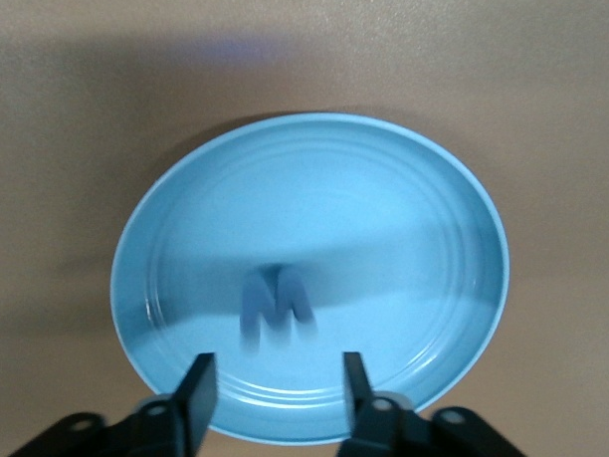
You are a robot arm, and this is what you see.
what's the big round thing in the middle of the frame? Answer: a blue plate
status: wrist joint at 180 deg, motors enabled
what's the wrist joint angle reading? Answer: 180 deg
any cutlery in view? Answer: no
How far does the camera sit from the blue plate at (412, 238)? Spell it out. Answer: Twenty centimetres.
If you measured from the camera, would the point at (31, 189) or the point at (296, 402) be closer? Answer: The point at (31, 189).
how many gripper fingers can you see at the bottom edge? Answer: two
